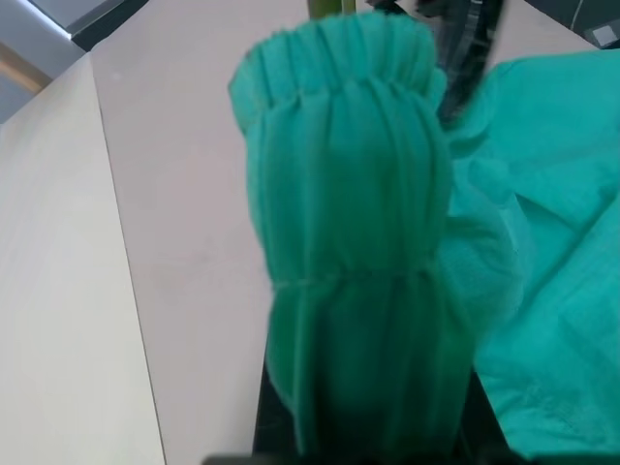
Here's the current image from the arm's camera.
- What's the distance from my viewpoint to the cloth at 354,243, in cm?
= 6.6
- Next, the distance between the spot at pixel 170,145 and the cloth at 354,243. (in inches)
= 13.7
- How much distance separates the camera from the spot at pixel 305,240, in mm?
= 67
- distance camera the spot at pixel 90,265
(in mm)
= 354
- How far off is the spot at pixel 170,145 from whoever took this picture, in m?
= 0.371
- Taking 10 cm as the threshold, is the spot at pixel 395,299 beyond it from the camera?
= no
